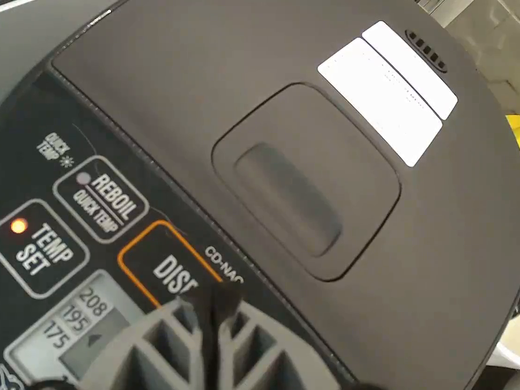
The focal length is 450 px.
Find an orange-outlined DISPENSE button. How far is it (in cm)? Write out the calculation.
Position in the image: (158, 258)
Opposite edges: (142, 291), (191, 246)
Size in pixels = sqrt((191 - 142)**2 + (291 - 246)**2) = 67 px
True size ~ 1.8 cm
Distance = focal length * true size / size in pixels = 450 * 1.8 / 67 = 12.1 cm
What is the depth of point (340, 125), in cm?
16.3
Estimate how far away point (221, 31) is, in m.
0.17
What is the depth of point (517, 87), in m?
0.44
